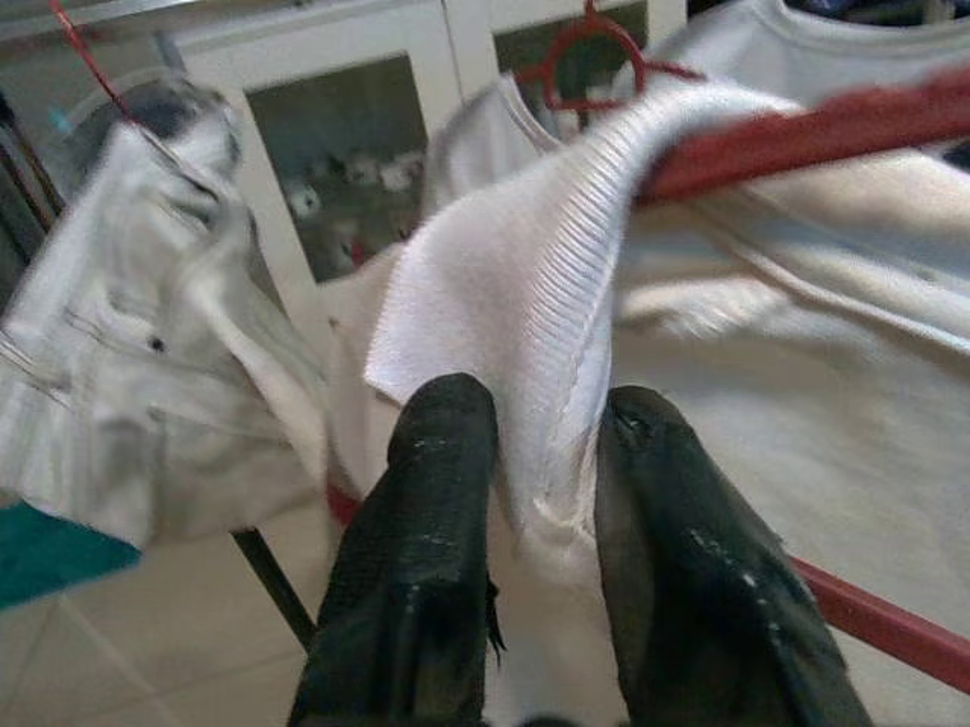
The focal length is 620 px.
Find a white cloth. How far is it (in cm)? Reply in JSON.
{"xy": [162, 402], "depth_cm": 38.2}
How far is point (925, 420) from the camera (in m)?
0.090
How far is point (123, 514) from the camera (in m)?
0.429
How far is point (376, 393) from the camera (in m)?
0.123
